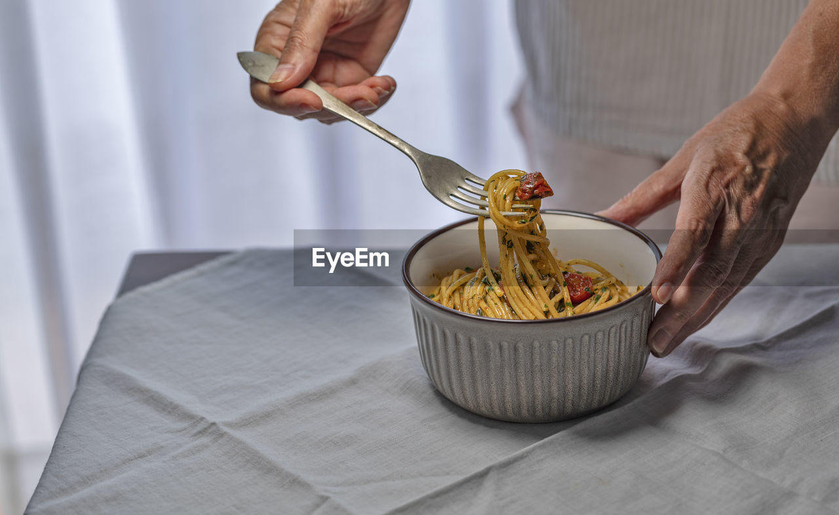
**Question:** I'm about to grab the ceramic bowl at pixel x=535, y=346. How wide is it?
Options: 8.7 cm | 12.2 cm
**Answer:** 12.2 cm

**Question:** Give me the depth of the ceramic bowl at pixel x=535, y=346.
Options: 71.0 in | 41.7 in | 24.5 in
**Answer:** 24.5 in

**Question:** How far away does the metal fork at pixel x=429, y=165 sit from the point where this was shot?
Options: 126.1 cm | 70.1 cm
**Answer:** 70.1 cm

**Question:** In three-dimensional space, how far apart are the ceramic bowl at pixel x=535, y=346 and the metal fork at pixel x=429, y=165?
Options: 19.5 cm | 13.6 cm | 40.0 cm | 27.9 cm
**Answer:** 13.6 cm

